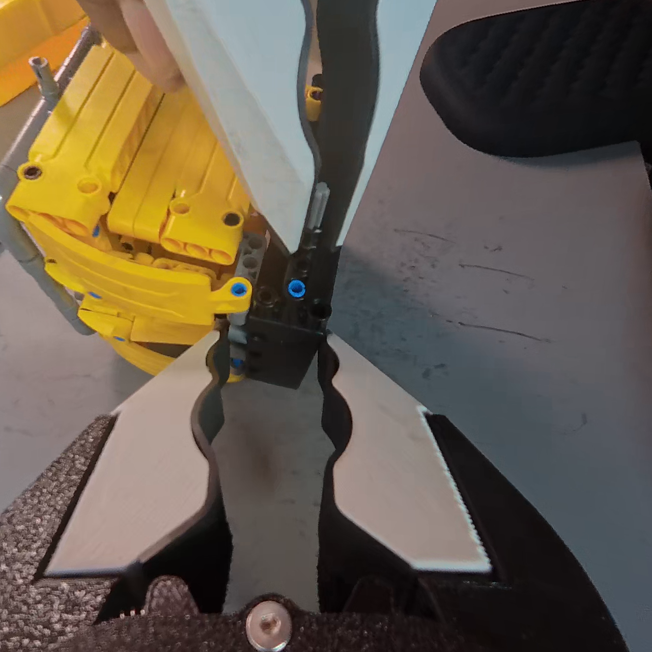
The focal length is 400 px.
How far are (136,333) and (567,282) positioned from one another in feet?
0.692

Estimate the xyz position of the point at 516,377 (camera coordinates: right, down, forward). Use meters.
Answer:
(0.086, 0.025, 0.192)

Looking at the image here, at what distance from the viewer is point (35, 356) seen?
182mm

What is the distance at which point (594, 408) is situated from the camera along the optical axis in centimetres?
18.6

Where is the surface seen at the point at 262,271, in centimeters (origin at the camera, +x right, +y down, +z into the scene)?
(-2.0, -1.6, 12.4)

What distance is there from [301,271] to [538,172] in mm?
207

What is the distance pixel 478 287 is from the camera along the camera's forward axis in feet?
0.720

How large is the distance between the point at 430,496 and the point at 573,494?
126 millimetres

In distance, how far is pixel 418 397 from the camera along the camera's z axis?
0.184 meters

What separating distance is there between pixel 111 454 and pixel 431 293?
17.6 cm

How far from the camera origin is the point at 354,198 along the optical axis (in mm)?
106

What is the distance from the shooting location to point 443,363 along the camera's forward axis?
0.194 meters

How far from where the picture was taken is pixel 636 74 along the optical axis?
0.939ft

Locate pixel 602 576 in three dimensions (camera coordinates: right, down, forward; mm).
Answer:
(102, 94, 149)

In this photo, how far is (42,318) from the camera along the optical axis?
0.637 feet

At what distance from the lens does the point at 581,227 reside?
0.801 feet

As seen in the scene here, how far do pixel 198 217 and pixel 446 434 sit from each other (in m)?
0.093
